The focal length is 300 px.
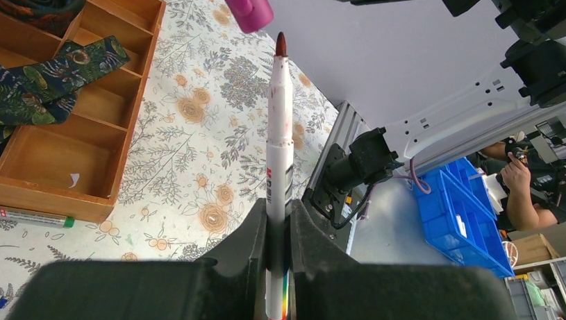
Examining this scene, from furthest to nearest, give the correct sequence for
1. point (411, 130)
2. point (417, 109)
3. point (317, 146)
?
point (417, 109) → point (317, 146) → point (411, 130)

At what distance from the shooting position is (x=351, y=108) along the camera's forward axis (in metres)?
0.839

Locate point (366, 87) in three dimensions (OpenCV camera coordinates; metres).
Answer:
(0.223, -0.193, 0.800)

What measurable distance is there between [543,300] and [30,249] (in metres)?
4.286

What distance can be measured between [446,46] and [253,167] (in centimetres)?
54.1

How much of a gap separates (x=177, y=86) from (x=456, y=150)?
28.14 inches

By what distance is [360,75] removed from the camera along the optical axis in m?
0.786

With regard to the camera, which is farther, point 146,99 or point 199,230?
point 146,99

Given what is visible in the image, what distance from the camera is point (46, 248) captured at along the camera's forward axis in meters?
0.269

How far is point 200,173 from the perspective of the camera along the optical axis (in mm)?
416

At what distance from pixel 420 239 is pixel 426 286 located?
2.696 feet

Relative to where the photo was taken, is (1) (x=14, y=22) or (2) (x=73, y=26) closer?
(1) (x=14, y=22)

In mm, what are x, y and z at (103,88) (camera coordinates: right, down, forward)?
(-225, -90, 373)

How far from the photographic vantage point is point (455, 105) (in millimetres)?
444

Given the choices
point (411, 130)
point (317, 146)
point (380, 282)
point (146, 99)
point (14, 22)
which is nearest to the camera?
point (380, 282)

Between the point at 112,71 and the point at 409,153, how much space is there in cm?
43.4

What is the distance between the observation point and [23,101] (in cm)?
23.1

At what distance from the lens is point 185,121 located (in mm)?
441

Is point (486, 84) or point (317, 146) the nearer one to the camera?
point (486, 84)

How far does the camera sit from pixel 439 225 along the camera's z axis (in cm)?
75.5

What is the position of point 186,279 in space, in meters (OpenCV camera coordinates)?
(-0.010, 0.013, 0.032)

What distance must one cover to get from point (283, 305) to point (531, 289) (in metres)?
4.205

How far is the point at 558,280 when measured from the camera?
121.07 inches
